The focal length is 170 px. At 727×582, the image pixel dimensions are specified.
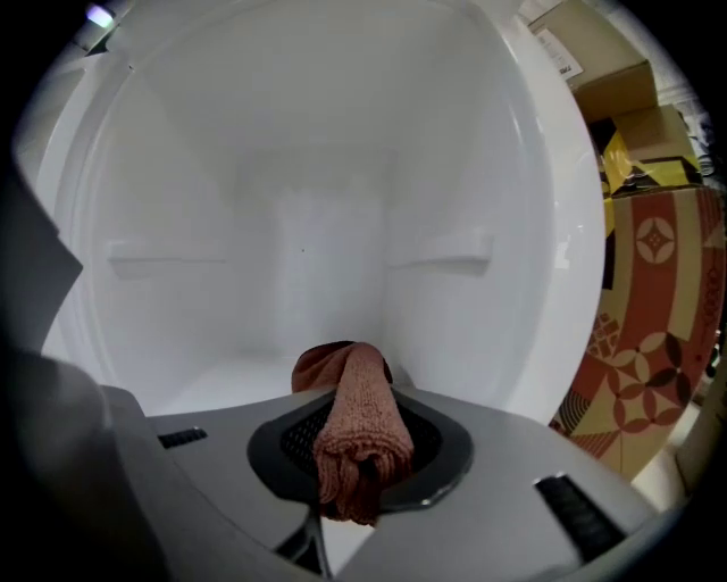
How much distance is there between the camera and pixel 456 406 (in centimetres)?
6.7

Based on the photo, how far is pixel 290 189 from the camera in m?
0.179

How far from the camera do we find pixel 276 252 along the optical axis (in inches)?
7.54

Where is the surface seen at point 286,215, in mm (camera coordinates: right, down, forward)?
(-93, -91, 185)

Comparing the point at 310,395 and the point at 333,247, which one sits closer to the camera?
the point at 310,395

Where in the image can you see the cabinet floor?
[226,381]

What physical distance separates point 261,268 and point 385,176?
0.187 m

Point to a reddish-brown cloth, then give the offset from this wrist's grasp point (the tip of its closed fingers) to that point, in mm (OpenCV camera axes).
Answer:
(358,422), offset (4, -3, -50)

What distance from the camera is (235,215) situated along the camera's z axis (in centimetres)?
17.4

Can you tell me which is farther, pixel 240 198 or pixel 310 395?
pixel 240 198

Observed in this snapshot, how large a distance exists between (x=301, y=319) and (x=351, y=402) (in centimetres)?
15.6

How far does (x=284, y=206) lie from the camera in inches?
7.20

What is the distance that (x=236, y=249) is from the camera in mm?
180

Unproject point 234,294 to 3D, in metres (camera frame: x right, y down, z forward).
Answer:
(-0.165, 0.005, 0.187)

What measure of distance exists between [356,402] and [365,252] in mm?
159

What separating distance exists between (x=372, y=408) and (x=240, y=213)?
24.3 centimetres

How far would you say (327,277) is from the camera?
0.655 ft

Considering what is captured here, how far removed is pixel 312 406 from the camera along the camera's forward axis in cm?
7.0
